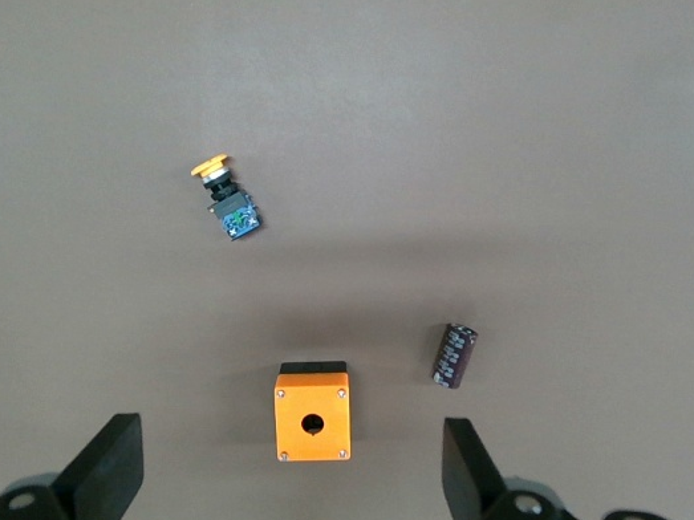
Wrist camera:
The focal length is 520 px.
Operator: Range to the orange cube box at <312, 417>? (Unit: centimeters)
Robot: Somewhere near 51.0 centimeters.
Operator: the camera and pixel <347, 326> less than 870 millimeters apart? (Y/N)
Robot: Y
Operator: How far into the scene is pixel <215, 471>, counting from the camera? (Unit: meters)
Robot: The depth is 0.578 meters.
